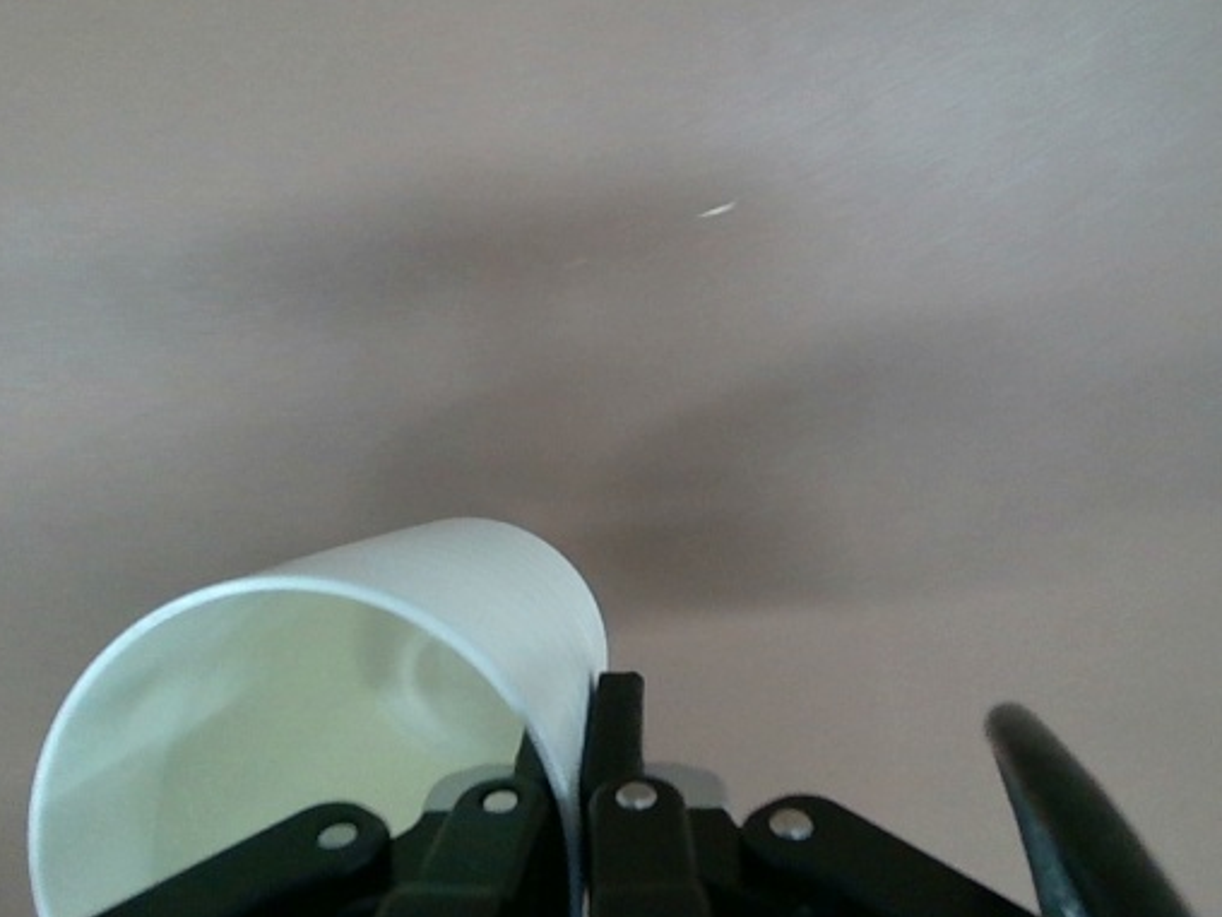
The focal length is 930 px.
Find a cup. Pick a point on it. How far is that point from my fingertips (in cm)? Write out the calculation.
Where the fingertips would meet: at (589, 720), depth ~ 16.4 cm
Cup: at (374, 667), depth ~ 20.7 cm
Forward = object depth - fingertip depth = 20.7 - 16.4 = 4.3 cm
Right of the fingertips ~ -5.1 cm
Down from the fingertips ~ 0.4 cm
Total distance = sqrt(forward**2 + right**2 + down**2) = sqrt(4.3**2 + (-5.1)**2 + 0.4**2) = 6.7 cm
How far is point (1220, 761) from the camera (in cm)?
25.6
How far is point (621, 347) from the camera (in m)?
0.247
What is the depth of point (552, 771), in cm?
12.7
